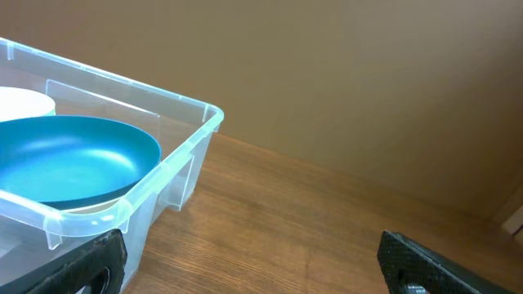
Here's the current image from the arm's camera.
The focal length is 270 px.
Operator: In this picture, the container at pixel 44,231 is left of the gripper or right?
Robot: Left
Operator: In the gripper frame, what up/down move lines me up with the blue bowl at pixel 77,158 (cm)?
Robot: Down by 9.9 cm
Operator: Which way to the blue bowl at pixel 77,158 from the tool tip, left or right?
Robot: Left
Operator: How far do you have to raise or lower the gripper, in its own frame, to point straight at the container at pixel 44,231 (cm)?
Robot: Down by 4.2 cm
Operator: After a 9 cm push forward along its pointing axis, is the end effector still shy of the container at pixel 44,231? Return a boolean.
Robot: False
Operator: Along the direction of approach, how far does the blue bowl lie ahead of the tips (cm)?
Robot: 25.6 cm
